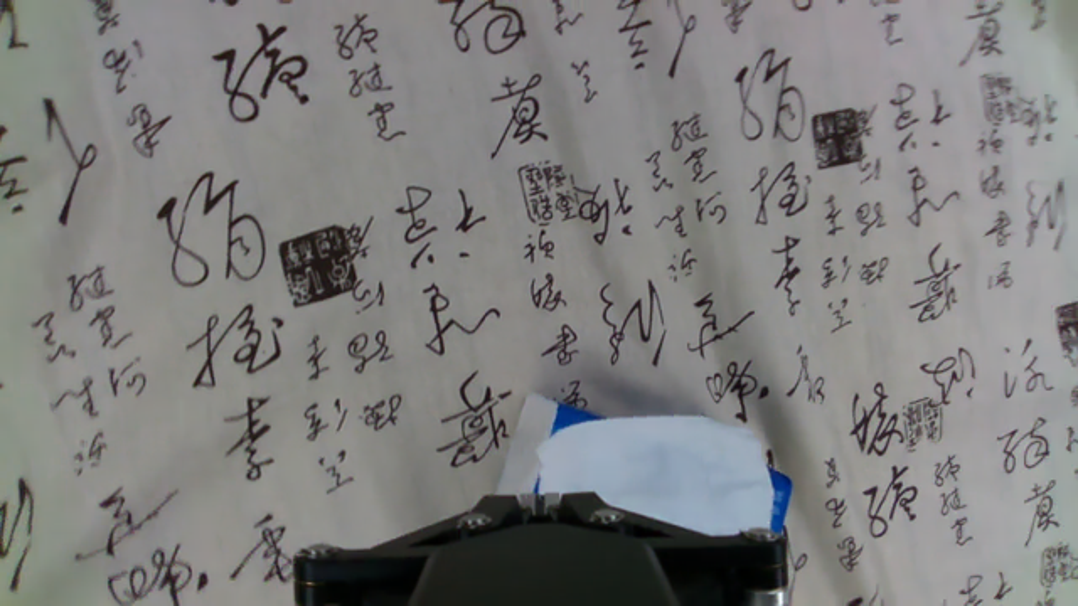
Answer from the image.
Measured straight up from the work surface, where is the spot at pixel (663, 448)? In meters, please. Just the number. 0.045
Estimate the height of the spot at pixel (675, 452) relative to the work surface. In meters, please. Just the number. 0.046
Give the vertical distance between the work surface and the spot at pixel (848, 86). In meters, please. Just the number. 0.000
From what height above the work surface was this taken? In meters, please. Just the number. 0.363
